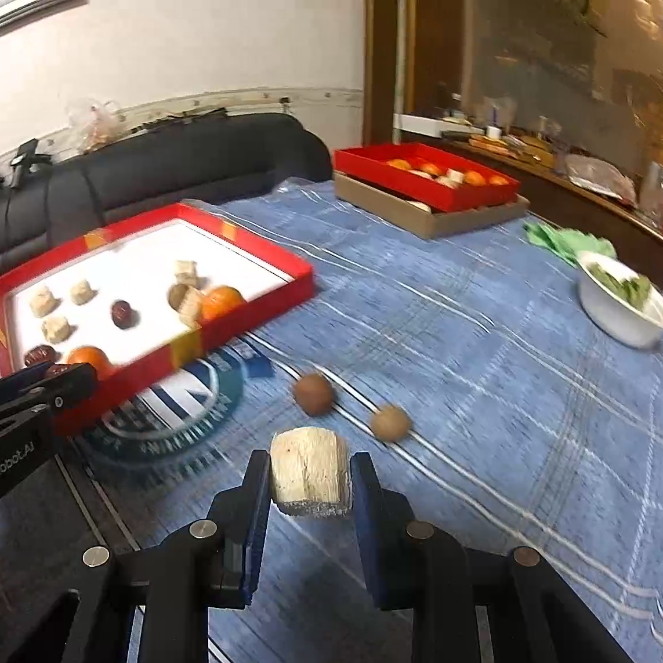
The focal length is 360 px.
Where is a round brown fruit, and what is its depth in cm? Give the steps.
Pixel: (314, 396)
Edge pixels: (302, 377), (327, 412)
Apparent size = √((327 − 302)² + (412 − 377)²) = 43 px
Actual size ≈ 2.5 cm
Distance from the camera = focal length × actual size ÷ apparent size = 360 × 2.5 ÷ 43 = 20.9 cm
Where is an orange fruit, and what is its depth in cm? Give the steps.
Pixel: (221, 299)
Edge pixels: (201, 310), (238, 291)
Apparent size = √((238 − 201)² + (310 − 291)²) = 42 px
Actual size ≈ 3.0 cm
Distance from the camera = focal length × actual size ÷ apparent size = 360 × 3.0 ÷ 42 = 25.7 cm
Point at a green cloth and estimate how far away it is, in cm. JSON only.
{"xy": [562, 242], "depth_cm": 41.2}
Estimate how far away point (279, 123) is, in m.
1.088
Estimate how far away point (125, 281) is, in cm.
31.7
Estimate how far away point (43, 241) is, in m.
0.868
